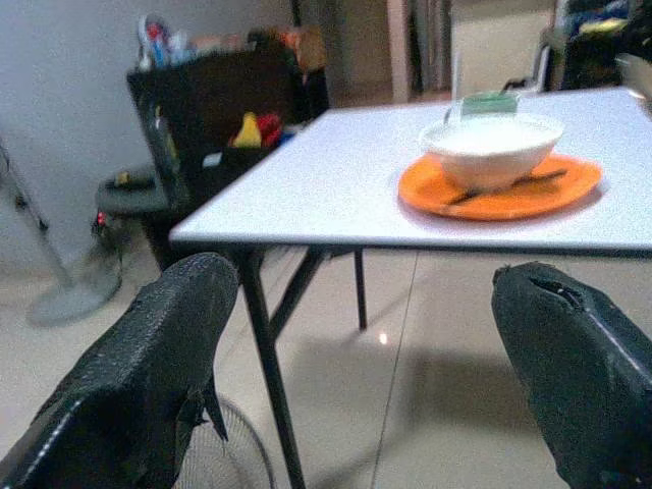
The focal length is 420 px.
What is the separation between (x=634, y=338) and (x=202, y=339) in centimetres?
7.4

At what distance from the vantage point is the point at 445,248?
415 mm

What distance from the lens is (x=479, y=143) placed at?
510mm

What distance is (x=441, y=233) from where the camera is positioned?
43.2cm

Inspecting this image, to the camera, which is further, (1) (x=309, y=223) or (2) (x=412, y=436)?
(2) (x=412, y=436)

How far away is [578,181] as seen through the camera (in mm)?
447

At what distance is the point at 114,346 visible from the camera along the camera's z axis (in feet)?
0.207

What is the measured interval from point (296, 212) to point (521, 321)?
1.546ft

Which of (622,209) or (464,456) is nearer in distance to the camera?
(622,209)

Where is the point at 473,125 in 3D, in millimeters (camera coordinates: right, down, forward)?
(182, -154, 518)

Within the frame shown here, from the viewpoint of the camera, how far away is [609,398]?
0.063 meters

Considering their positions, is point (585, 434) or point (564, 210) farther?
point (564, 210)

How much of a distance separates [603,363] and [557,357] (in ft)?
0.035

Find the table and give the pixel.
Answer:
(336, 193)

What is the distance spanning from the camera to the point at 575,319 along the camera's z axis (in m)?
0.071

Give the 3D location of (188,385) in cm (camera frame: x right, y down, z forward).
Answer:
(-2.4, 2.4, 7.3)

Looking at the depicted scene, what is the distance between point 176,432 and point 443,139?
50.2 centimetres

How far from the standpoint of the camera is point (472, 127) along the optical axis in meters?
0.516
